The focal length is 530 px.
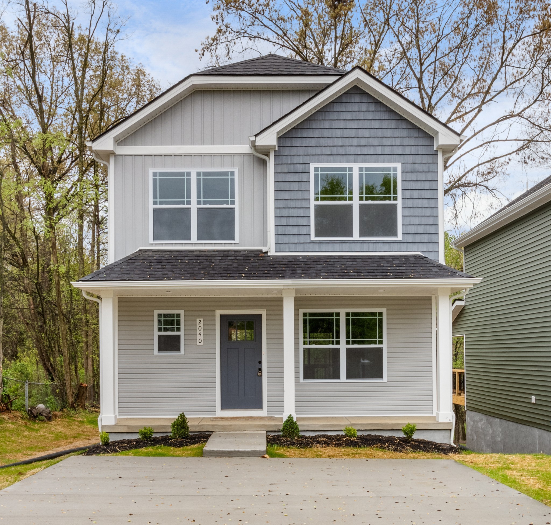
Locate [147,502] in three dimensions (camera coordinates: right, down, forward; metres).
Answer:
(-1.45, 2.71, 6.05)

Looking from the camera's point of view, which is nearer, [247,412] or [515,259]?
[247,412]

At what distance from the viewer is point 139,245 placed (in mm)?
11070

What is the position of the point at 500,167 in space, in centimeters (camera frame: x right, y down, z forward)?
(802, -337, 1908)

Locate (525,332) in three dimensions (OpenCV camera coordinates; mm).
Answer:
(5948, 1662, 12688)

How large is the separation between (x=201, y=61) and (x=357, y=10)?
20.1 ft

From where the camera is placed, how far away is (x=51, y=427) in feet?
45.9

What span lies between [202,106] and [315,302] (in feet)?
15.8

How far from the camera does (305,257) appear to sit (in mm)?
10609

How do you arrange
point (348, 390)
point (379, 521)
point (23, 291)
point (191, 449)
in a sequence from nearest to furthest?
point (379, 521) < point (191, 449) < point (348, 390) < point (23, 291)

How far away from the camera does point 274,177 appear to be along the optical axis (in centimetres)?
1082

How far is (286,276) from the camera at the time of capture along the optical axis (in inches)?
376

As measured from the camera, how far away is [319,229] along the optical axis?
427 inches

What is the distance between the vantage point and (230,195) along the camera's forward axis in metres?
11.2

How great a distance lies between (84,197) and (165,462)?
1118 centimetres

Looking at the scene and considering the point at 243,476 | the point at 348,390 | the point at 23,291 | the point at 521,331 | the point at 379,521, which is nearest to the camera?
the point at 379,521

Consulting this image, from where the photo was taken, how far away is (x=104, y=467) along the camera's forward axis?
7723 mm

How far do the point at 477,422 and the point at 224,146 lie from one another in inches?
438

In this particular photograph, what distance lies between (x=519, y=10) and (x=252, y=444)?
1731 cm

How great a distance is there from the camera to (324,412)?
415 inches

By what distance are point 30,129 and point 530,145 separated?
669 inches

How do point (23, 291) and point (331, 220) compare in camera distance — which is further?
point (23, 291)

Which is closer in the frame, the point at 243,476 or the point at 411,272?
the point at 243,476
